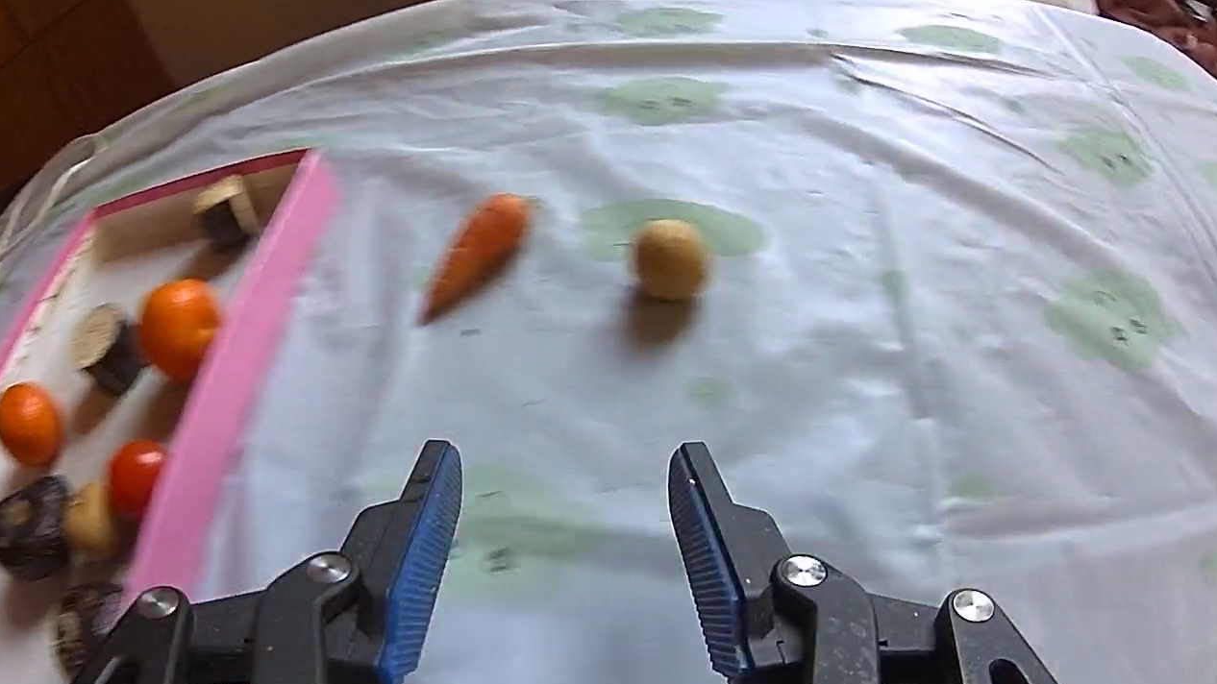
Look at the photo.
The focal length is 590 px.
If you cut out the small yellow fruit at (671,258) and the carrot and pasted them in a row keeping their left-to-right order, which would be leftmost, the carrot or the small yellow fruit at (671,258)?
The carrot.
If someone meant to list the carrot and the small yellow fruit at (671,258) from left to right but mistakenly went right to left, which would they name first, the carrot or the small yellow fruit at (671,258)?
The small yellow fruit.
